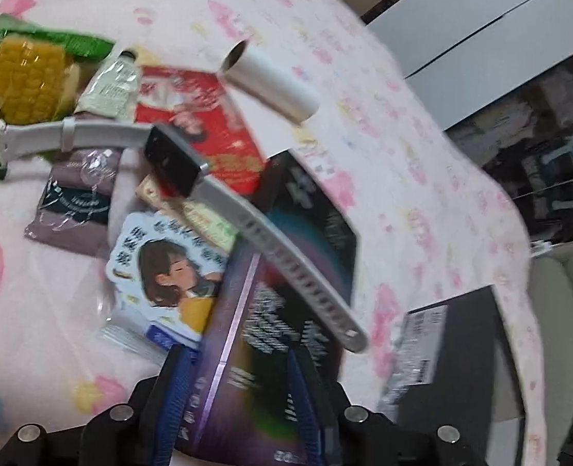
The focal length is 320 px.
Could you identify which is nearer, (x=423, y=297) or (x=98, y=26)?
(x=98, y=26)

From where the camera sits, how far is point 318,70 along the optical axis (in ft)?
1.450

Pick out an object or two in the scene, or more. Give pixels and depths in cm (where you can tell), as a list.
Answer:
- corn packet [28,75]: 10.4 cm
- small tube [113,87]: 16.0 cm
- dark screen-protector box [280,307]
- red packet [201,121]: 20.8 cm
- brown sachet [79,199]: 13.1 cm
- grey smartwatch [177,167]: 14.8 cm

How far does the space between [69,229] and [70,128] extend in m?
0.049

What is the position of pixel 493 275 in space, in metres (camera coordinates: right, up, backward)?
(0.594, -0.095, -0.754)

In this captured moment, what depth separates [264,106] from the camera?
0.287 meters

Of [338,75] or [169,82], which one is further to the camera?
[338,75]

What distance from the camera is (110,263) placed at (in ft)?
0.416

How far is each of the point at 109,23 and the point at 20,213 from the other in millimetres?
179

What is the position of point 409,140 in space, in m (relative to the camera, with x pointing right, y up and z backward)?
(0.251, 0.189, -0.591)

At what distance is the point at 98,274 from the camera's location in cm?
13.0

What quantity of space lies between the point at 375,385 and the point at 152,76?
302mm

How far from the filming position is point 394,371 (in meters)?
0.263

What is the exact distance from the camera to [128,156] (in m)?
0.163

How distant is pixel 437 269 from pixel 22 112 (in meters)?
0.505

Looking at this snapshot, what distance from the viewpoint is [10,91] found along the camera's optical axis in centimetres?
10.0

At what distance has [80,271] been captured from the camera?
124mm

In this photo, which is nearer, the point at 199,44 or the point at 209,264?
the point at 209,264
